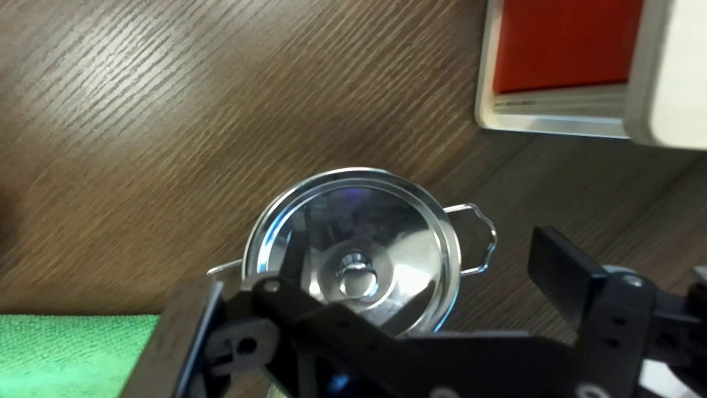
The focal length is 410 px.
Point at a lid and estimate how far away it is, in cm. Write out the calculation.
Location: (381, 252)
Opposite edges: (269, 205), (458, 280)
Apparent size = sqrt((458 - 269)^2 + (280 - 205)^2) = 203 px
Physical size ≈ 9.4 cm
Depth = focal length * physical size / apparent size = 410 * 9.4 / 203 = 19.0 cm
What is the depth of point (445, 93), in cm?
21.0
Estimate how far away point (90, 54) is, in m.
0.191
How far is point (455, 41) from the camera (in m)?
0.204
